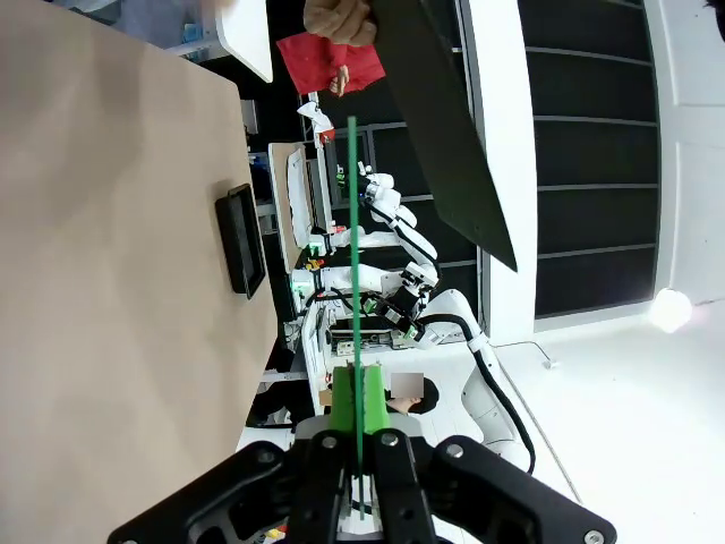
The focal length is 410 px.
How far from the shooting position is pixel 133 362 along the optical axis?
1.138 feet

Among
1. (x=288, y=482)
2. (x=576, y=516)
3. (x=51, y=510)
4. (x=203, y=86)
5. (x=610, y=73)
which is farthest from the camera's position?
(x=610, y=73)

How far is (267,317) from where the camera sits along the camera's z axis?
35.49 inches

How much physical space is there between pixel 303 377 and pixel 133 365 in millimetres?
1977

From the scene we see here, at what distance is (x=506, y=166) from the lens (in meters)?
4.359

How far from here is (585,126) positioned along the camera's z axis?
14.185 ft

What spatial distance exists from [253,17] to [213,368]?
38.85 inches

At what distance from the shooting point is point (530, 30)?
3895mm

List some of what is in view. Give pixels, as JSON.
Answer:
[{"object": "PCB", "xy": [355, 249]}]

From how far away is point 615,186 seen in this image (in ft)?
15.062

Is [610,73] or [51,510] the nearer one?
[51,510]

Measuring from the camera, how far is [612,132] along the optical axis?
434.4 centimetres

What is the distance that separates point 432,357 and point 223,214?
4740 mm

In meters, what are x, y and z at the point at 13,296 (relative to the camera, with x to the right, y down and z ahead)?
(-0.229, 0.012, 0.199)

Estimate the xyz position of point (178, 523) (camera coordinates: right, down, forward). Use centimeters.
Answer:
(-4.4, 5.8, 7.9)

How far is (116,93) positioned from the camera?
33.7 centimetres

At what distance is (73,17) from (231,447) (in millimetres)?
587

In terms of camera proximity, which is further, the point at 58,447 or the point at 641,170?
the point at 641,170
